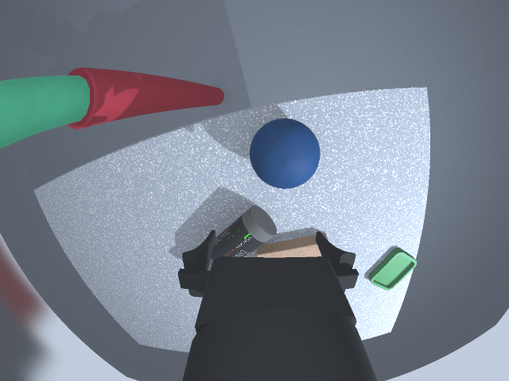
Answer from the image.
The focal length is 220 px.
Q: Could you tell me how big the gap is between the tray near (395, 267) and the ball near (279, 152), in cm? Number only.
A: 20.8
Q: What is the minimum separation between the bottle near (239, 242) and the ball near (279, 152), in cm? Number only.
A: 4.3
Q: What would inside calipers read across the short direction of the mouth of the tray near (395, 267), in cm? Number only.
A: 5.6
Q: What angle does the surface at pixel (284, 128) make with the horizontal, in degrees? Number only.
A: 55
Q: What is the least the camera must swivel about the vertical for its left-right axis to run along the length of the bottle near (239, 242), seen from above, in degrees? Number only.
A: 46
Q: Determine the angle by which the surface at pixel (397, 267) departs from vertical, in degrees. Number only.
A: 90
